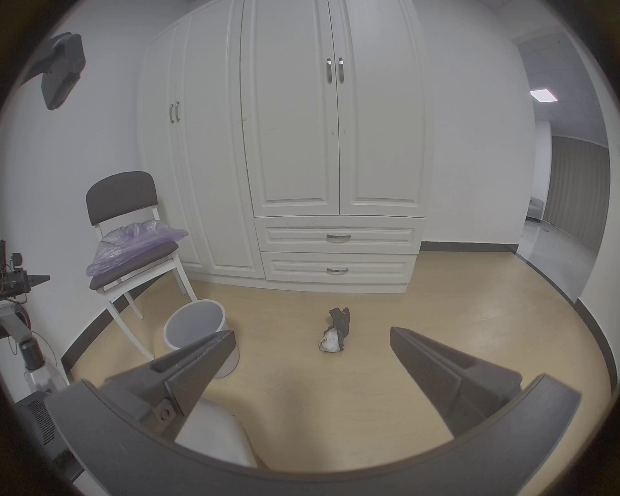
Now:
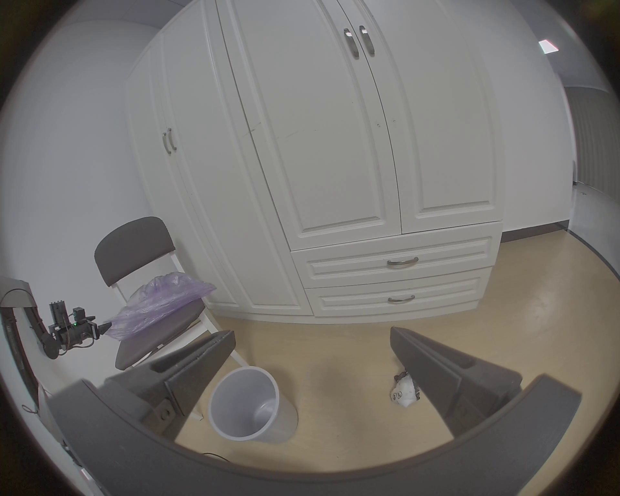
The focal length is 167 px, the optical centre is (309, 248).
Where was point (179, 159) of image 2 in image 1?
[179, 128]
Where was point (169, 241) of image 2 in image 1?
[154, 195]
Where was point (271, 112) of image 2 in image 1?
[260, 110]
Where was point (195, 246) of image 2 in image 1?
[175, 205]
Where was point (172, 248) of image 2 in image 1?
[155, 202]
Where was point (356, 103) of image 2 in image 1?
[320, 115]
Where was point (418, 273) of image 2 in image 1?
[351, 249]
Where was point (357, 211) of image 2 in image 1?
[308, 192]
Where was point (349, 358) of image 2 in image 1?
[289, 315]
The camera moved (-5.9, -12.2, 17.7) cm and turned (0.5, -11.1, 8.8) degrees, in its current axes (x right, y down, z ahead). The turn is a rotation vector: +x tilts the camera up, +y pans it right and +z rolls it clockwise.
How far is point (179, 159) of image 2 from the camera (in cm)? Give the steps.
In image 1: (179, 128)
Lens distortion: too large to triangulate
Estimated depth ~ 55.0 cm
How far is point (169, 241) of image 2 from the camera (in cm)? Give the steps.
In image 1: (154, 195)
Lens distortion: too large to triangulate
Estimated depth ~ 63.7 cm
